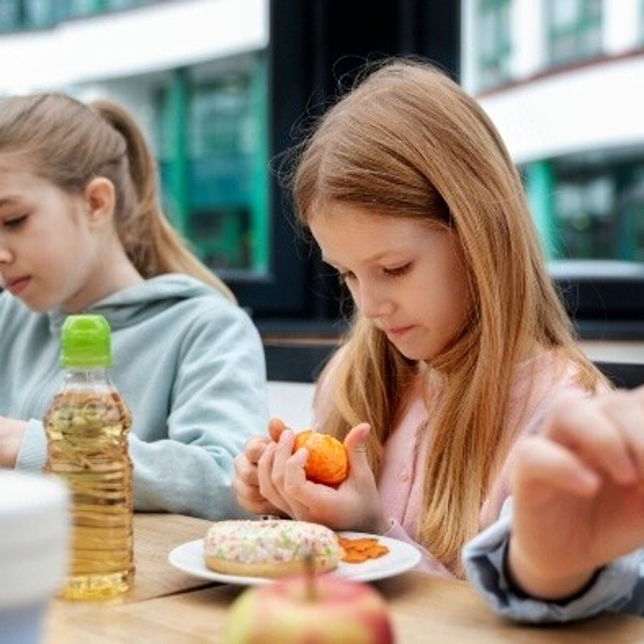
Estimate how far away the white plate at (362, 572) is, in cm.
103.4
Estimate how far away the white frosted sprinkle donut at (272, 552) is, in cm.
101.4
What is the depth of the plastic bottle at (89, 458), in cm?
105.2
